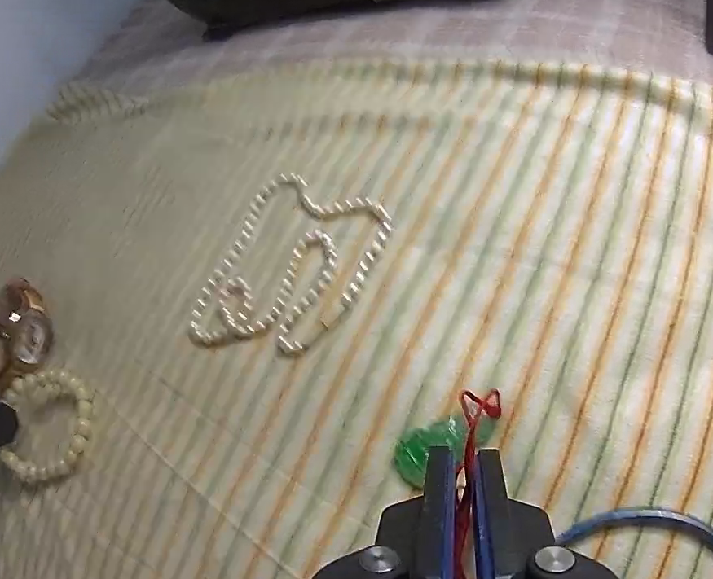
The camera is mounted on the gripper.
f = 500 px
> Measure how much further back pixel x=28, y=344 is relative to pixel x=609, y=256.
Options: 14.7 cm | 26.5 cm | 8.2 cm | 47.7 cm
8.2 cm
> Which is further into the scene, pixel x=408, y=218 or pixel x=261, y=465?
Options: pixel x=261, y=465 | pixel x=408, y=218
pixel x=408, y=218
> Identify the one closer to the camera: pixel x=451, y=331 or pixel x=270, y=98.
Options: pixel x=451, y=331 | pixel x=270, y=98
pixel x=451, y=331
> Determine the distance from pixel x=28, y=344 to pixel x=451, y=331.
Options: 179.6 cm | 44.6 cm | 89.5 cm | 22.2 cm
22.2 cm
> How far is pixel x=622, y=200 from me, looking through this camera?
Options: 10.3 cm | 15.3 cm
15.3 cm
